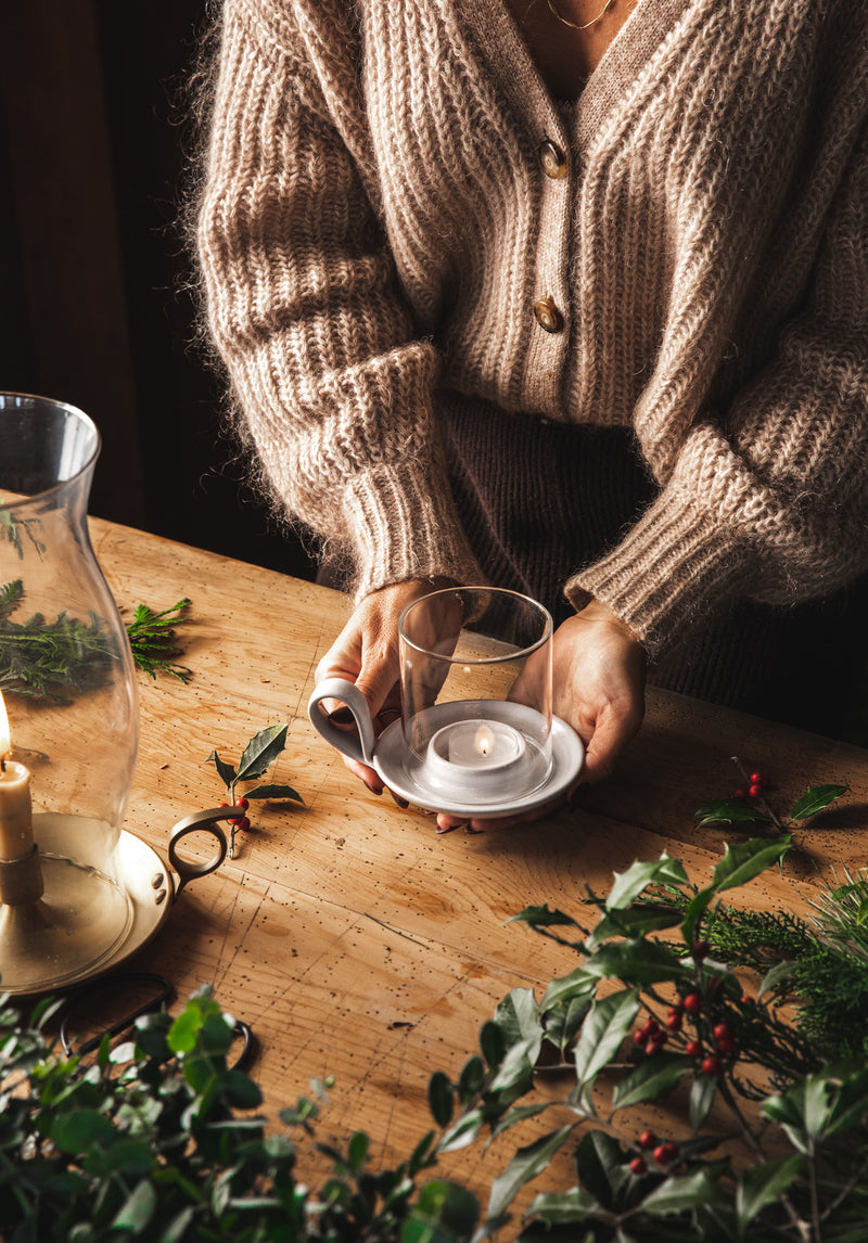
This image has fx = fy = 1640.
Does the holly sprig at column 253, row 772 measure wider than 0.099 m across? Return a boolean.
False

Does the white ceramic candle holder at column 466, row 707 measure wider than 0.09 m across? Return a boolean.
True

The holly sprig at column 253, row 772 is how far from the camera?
Approx. 0.858 m.

